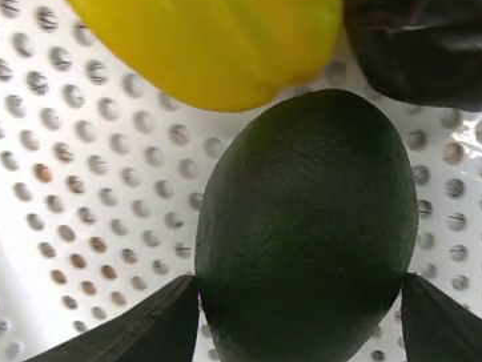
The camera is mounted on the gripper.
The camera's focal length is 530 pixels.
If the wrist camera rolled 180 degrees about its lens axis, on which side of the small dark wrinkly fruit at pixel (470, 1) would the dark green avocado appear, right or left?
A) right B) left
A) right
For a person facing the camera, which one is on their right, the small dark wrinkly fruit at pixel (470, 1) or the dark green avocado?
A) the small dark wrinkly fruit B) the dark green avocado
B) the dark green avocado
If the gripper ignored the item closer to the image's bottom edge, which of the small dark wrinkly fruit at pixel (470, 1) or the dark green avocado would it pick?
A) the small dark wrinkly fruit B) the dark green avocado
A) the small dark wrinkly fruit
